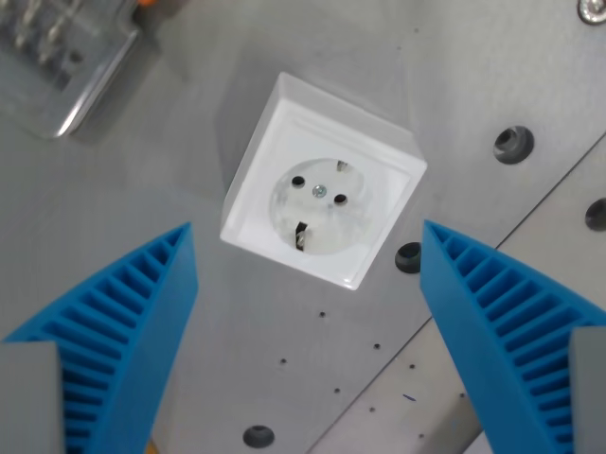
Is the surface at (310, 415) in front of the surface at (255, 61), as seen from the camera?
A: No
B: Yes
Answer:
A
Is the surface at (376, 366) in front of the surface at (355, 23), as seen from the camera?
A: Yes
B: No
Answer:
B
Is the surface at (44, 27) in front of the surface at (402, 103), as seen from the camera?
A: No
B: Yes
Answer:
B
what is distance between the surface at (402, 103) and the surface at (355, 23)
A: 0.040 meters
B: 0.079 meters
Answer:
A
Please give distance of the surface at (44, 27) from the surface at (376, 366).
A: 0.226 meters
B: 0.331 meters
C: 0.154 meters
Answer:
A
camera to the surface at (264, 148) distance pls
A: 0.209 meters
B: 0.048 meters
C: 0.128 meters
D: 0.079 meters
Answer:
A
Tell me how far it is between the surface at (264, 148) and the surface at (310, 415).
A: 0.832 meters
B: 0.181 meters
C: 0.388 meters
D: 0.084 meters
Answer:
B
